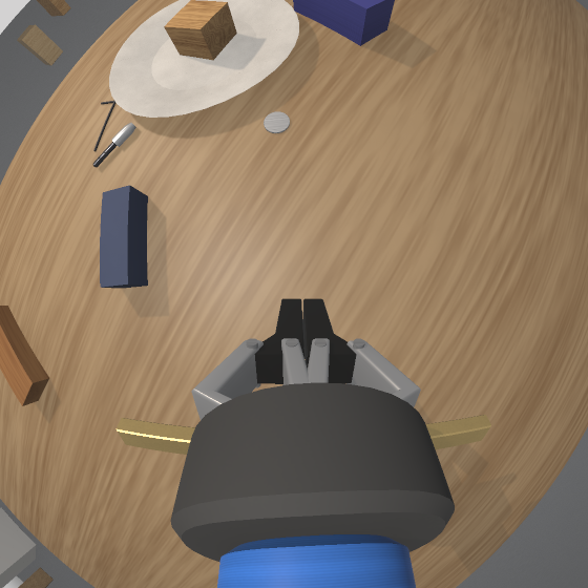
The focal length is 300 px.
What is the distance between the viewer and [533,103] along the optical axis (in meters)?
0.206

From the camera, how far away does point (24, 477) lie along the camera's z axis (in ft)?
0.779

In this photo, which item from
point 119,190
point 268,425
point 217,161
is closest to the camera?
point 268,425

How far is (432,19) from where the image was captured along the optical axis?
8.41 inches

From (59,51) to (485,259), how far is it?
2.658m

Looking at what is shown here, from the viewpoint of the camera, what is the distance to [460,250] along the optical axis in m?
0.212

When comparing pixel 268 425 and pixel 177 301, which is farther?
pixel 177 301

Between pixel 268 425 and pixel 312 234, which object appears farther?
pixel 312 234

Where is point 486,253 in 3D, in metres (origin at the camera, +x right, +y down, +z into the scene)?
(0.157, -0.033, 0.210)

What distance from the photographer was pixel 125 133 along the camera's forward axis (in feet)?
0.725

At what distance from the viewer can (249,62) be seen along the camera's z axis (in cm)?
21.8

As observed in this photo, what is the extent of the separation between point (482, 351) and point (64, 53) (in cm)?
268.4

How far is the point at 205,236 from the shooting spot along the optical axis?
22.4 cm

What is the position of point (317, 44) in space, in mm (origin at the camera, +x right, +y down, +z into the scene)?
(23, -240, 221)

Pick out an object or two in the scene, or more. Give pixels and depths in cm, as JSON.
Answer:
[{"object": "block", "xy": [123, 238], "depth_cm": 19.7}, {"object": "cube", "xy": [202, 28], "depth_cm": 17.9}, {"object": "plate", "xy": [201, 81], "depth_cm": 22.3}, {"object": "coin", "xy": [276, 122], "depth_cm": 22.0}, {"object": "plug", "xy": [117, 142], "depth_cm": 22.1}, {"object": "hex key", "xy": [105, 122], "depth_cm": 23.0}]

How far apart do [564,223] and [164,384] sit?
395 mm

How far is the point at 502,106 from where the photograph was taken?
209 mm

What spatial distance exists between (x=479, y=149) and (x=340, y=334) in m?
0.203
